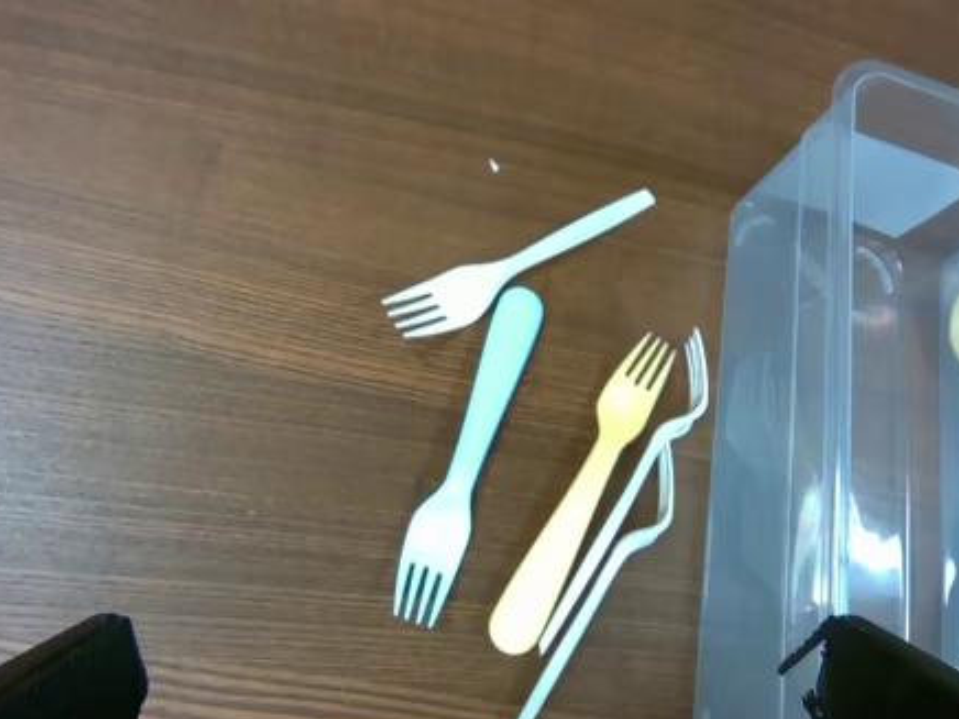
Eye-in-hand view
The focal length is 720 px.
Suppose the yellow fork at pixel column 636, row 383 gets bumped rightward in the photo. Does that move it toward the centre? no
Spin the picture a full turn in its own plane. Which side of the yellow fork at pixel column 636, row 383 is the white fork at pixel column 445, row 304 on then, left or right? left
